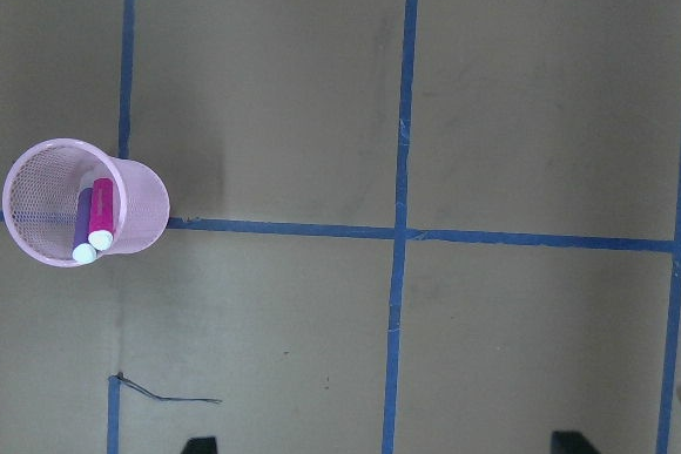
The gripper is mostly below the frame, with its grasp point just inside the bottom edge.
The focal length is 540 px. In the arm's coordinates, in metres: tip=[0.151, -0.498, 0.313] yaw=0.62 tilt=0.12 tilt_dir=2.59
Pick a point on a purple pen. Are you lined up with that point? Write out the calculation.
Purple pen: pixel (82, 216)
Spot straight below the gripper: (372, 321)
Offset right in the picture ≈ -0.210 m
Offset up in the picture ≈ 0.088 m
Picture right, in the arm's axes = (cos(yaw), sin(yaw)) = (cos(0.62), sin(0.62)) = (0.814, 0.581)
Picture up, in the arm's axes = (-sin(yaw), cos(yaw)) = (-0.581, 0.814)
Move = offset right × picture right + offset up × picture up = -0.210 × (0.814, 0.581) + 0.088 × (-0.581, 0.814) = (-0.222, -0.050) m
Goal = tip + move = (0.151, -0.498) + (-0.222, -0.050) = (-0.071, -0.548) m
Distance to move = √((-0.222)² + (-0.050)²) = 0.228 m
Lined up (within 0.02 m)? 0.228 ≥ 0.02, so no
